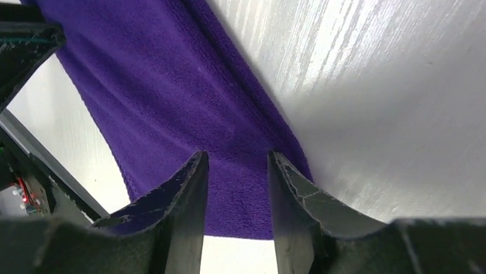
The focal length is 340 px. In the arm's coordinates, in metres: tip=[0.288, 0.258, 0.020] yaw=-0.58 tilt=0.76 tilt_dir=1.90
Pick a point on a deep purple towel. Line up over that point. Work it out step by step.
Deep purple towel: at (177, 100)
Going straight down, the gripper lands at: (252, 145)
Offset right in the picture ≈ -0.047 m
Offset up in the picture ≈ 0.012 m
Picture right, in the arm's axes = (cos(yaw), sin(yaw)) = (cos(-0.58), sin(-0.58)) = (0.836, -0.548)
Picture up, in the arm's axes = (-sin(yaw), cos(yaw)) = (0.548, 0.836)
Move = offset right × picture right + offset up × picture up = -0.047 × (0.836, -0.548) + 0.012 × (0.548, 0.836) = (-0.033, 0.036) m
Goal = tip + move = (0.288, 0.258) + (-0.033, 0.036) = (0.255, 0.294) m
Distance to move = √((-0.033)² + 0.036²) = 0.049 m
Lined up before moving (within 0.02 m)? 0.049 ≥ 0.02, so no
